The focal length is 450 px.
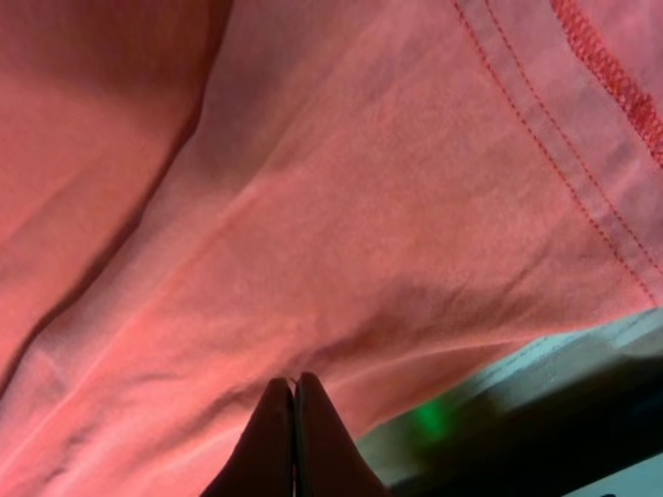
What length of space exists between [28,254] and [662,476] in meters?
0.245

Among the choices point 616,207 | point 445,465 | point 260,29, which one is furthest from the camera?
point 445,465

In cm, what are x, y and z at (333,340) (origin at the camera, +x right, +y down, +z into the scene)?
(0.0, 3.5, 17.2)

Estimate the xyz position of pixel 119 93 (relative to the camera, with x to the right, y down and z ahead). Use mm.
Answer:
(-60, -44, 121)

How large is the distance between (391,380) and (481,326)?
0.044 metres

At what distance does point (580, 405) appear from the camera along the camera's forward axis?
204 mm

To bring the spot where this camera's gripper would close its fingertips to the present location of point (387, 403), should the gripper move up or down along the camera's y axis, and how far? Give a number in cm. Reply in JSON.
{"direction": "down", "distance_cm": 3.1}

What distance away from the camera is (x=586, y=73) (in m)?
0.126

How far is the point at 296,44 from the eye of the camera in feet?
0.391

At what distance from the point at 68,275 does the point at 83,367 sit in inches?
1.63

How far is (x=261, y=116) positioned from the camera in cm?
12.8

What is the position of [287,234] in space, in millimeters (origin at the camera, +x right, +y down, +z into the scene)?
(-15, -5, 149)

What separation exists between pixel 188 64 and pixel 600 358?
0.189m

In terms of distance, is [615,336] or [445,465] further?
[445,465]

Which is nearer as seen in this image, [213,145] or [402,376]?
[213,145]

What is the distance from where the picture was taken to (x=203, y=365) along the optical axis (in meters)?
0.176

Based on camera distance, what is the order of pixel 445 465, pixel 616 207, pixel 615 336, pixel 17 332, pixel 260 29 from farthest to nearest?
1. pixel 445 465
2. pixel 615 336
3. pixel 17 332
4. pixel 616 207
5. pixel 260 29

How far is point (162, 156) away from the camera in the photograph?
0.431ft

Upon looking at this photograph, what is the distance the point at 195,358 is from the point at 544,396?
14.9 cm

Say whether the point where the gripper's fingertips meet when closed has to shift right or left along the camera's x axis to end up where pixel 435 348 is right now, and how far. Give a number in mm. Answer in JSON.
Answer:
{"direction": "right", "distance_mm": 47}

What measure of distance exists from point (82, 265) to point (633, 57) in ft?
0.581

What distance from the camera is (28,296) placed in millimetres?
153

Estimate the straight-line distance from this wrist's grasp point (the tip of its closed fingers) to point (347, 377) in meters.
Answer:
0.085

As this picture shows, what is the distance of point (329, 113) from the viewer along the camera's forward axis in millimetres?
130

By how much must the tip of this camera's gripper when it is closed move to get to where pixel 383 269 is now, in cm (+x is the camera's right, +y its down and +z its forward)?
(2.7, -2.7, 6.4)

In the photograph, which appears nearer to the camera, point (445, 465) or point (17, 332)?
point (17, 332)

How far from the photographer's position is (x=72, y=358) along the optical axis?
16.3 cm
